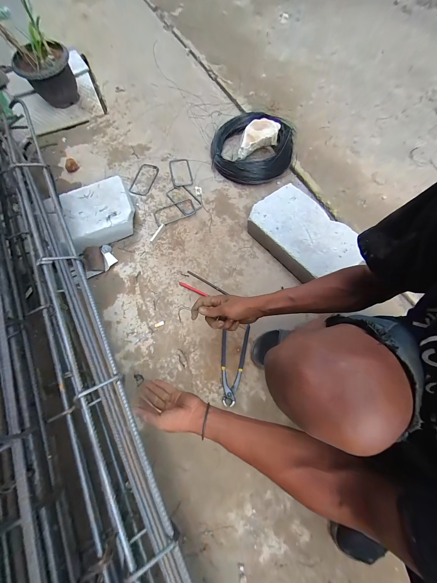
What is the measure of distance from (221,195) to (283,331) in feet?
1.691

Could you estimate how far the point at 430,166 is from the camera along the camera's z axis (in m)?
0.741

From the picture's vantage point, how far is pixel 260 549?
44.8 centimetres

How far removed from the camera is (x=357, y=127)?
82.4 cm

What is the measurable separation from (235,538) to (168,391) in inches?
13.56

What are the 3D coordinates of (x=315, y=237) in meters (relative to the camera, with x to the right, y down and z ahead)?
(0.281, -0.157, 0.611)

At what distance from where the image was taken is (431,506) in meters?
0.203

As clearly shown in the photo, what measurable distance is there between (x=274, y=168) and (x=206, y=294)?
50.1cm

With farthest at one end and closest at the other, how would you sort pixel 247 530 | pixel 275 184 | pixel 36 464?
pixel 275 184, pixel 247 530, pixel 36 464

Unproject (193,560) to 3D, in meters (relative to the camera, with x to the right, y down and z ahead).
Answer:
(-0.053, 0.572, 0.449)

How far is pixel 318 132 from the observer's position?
81.7cm

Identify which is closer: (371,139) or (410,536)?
(410,536)

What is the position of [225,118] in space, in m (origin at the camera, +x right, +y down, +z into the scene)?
(0.027, -0.701, 0.857)

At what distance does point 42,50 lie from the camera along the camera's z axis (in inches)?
31.57

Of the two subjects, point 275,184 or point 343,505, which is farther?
point 275,184

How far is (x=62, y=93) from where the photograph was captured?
85.5 centimetres

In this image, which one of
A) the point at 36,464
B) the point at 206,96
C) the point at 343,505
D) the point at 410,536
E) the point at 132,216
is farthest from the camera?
the point at 206,96

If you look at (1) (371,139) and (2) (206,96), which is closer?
(1) (371,139)

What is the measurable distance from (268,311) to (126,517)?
47.4 cm

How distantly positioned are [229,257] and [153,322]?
12.18 inches

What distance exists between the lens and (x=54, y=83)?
0.821 m

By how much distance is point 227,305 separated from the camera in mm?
434

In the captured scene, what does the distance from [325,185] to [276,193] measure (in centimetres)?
23.7
